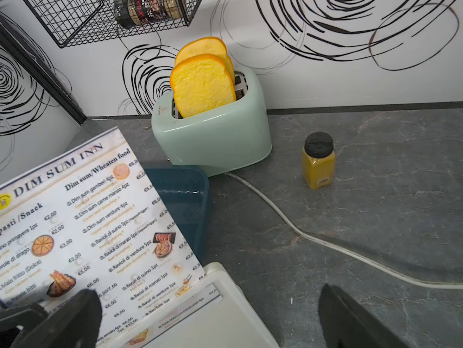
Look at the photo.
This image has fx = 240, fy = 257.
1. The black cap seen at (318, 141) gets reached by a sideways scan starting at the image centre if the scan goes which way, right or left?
Right
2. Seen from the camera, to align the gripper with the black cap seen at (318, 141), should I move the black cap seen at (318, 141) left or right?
Left
